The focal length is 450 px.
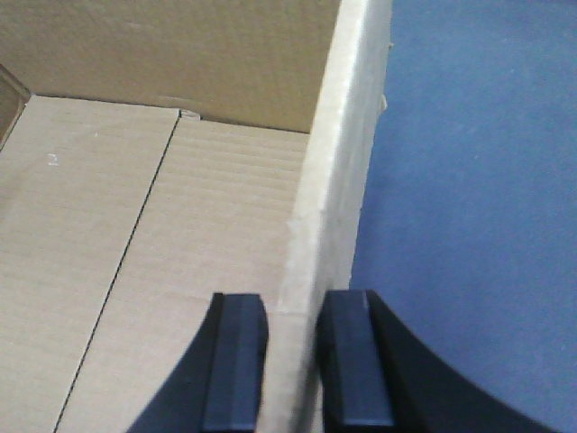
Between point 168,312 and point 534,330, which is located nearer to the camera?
point 168,312

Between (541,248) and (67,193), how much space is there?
0.432 meters

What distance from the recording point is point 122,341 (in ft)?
0.947

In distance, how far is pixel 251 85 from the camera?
0.295m

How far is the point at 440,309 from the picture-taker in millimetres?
416

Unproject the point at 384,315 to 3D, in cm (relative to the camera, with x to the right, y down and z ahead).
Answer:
(2.1, 2.4, 9.5)

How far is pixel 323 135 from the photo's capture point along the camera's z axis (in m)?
0.102

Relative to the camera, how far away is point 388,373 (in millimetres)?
80

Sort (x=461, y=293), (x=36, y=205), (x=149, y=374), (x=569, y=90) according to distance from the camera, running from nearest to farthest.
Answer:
(x=149, y=374)
(x=36, y=205)
(x=461, y=293)
(x=569, y=90)

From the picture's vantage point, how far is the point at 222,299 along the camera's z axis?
0.103 meters

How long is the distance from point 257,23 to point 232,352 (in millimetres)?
203

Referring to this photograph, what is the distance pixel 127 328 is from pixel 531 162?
1.448 feet

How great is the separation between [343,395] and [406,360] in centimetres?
1.3

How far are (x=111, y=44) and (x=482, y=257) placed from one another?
1.236ft

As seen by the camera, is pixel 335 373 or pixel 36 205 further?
pixel 36 205

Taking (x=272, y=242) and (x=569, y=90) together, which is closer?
(x=272, y=242)

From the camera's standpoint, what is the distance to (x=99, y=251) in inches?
12.51

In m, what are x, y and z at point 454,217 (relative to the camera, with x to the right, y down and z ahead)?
(0.175, 0.017, 0.468)

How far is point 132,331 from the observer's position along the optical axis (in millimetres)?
290

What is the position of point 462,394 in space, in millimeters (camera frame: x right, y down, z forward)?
(27, 30, 69)

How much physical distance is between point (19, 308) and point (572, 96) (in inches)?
23.94

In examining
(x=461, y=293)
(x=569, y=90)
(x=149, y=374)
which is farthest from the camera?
(x=569, y=90)

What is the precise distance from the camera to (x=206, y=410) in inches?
2.73
